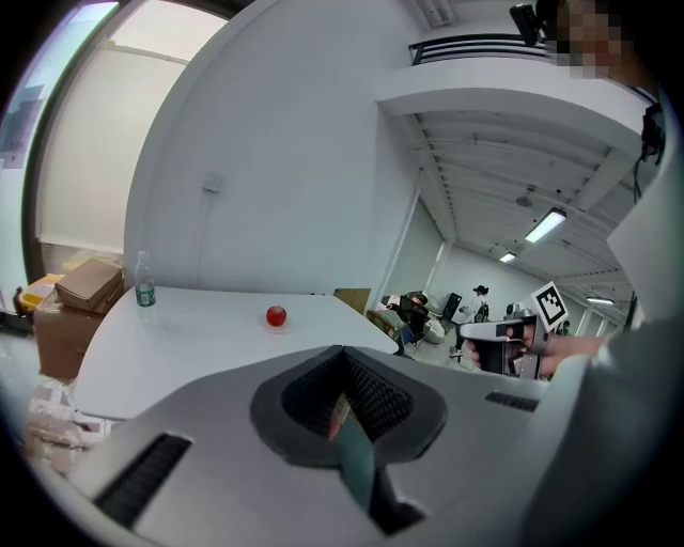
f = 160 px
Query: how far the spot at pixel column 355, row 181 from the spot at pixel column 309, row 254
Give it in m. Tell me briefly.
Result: Around 0.641 meters.
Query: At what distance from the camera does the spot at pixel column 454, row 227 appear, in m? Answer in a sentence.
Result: The spot at pixel column 454, row 227 sits about 3.965 meters away.
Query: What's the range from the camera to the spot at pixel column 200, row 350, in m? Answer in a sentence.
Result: The camera is 0.351 meters from the spot at pixel column 200, row 350.
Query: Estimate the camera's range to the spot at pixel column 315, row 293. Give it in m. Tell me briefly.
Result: Roughly 1.224 meters.
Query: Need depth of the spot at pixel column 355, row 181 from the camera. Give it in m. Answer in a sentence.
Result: That's 1.096 meters.
